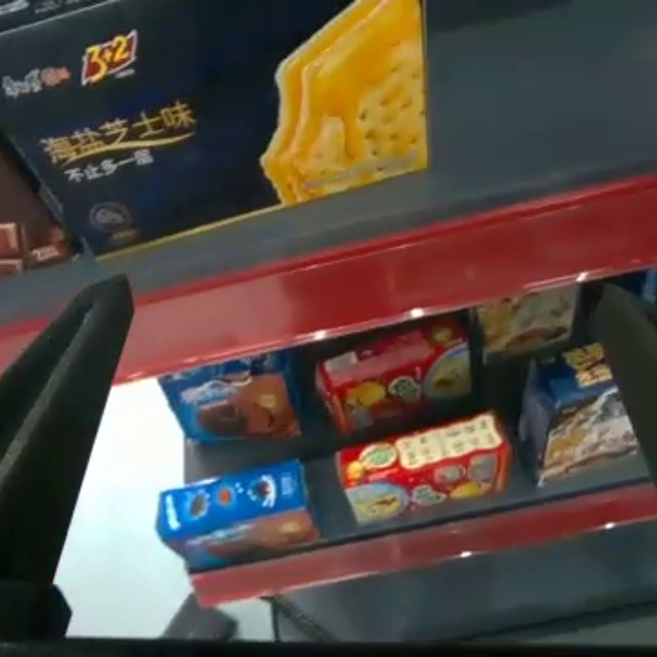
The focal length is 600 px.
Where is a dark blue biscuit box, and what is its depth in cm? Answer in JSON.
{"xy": [236, 517], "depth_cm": 52.0}
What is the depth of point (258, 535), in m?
0.541
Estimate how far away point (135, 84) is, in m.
0.209
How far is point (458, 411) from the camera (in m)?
0.649
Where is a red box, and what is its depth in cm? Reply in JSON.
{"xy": [415, 471], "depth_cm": 52.1}
